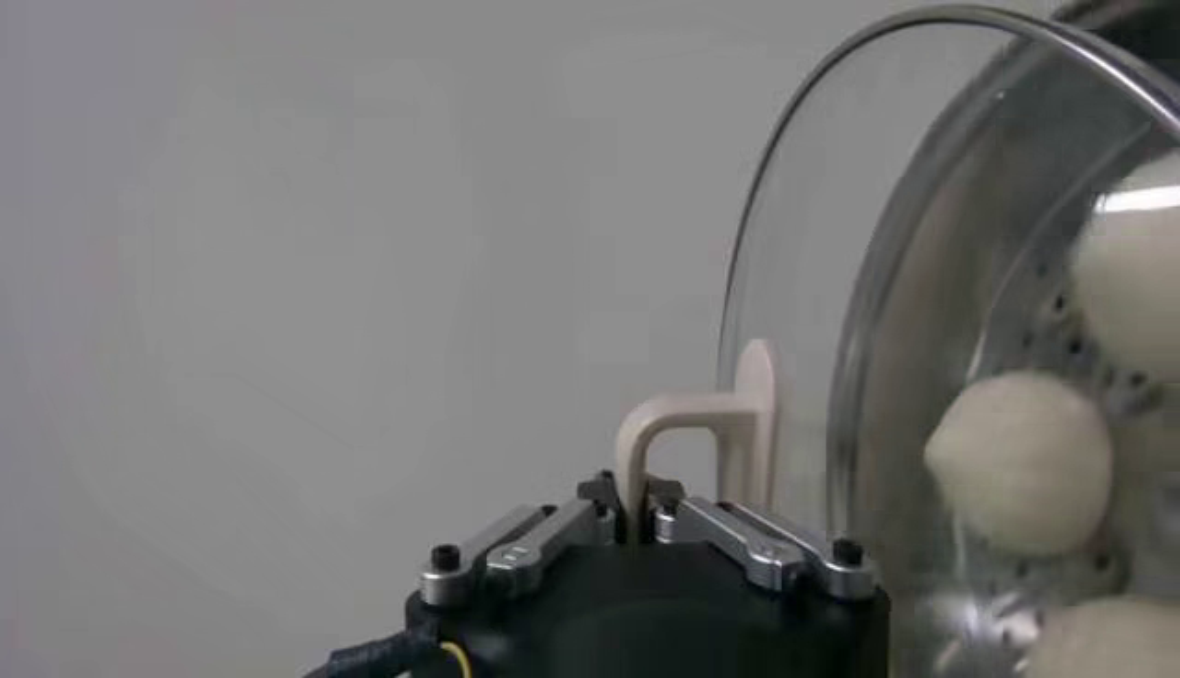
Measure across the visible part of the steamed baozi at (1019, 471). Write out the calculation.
Actual span ~ 7.6 cm
Opposite edges: (976, 533), (1078, 390)
Apparent span = sqrt((1078 - 976)**2 + (533 - 390)**2) = 176 px
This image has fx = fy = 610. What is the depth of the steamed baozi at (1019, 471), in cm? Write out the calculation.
Depth = focal length * actual span / apparent span = 610 * 7.6 / 176 = 26.3 cm
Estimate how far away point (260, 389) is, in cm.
55.7
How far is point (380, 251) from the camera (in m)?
0.537
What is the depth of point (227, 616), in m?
0.575
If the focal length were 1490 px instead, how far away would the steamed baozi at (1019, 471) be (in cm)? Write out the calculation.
Depth = focal length * actual span / apparent span = 1490 * 7.6 / 176 = 64.3 cm
